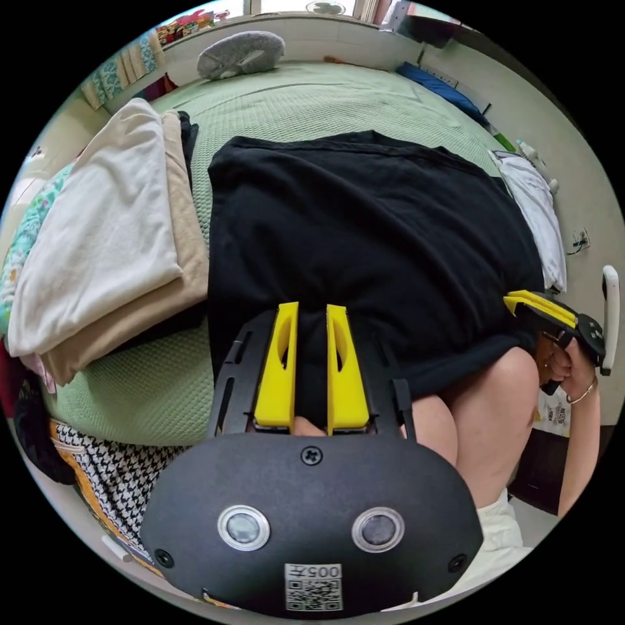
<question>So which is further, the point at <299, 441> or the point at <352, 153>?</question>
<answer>The point at <352, 153>.</answer>
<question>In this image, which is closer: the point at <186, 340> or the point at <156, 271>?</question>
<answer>The point at <156, 271>.</answer>
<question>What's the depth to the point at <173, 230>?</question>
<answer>0.144 metres.</answer>
